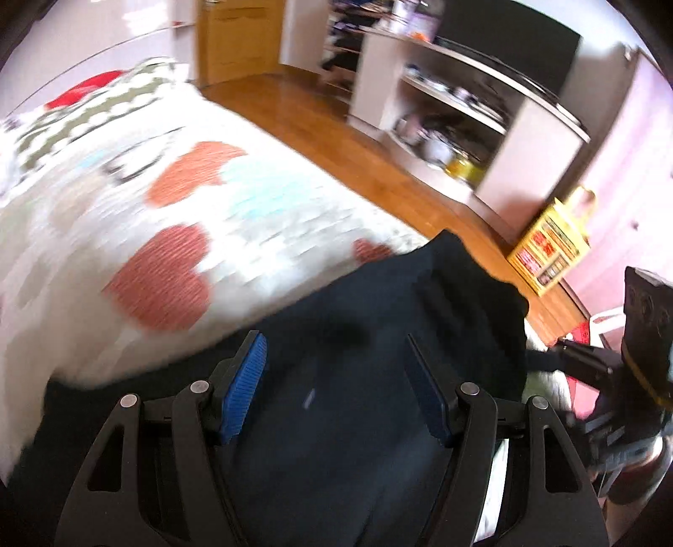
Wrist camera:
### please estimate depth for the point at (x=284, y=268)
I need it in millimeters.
About 179 millimeters.

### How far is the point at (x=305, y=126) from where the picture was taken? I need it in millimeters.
About 1387 millimeters.

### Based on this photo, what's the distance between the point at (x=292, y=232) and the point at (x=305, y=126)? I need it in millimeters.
About 1483 millimeters.

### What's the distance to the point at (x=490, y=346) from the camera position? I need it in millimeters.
About 150 millimeters.

